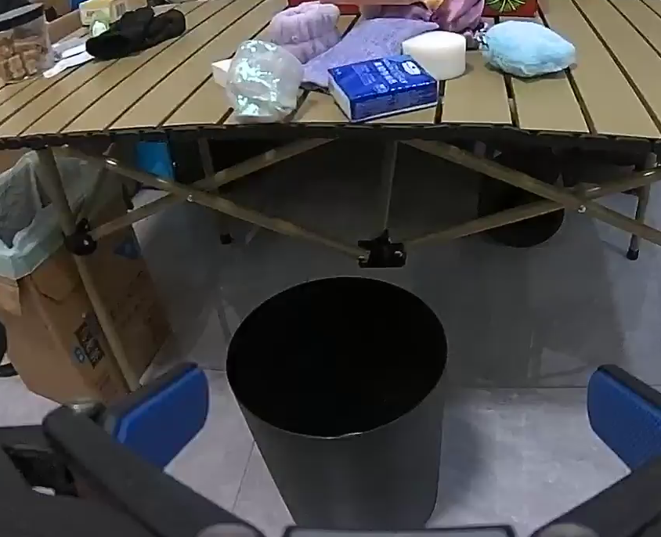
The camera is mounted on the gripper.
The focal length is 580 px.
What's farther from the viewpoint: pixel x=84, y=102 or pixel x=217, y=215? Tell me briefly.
Pixel x=217, y=215, I'd say.
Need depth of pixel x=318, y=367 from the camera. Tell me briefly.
70.1 centimetres, roughly.
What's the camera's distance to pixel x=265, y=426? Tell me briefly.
Roughly 50.3 centimetres from the viewpoint.
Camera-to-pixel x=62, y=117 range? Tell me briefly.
Its depth is about 54.9 centimetres.
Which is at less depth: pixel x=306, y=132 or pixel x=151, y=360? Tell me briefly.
Pixel x=306, y=132 is closer.
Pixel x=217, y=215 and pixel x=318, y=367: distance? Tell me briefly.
Estimated: 58.5 centimetres.
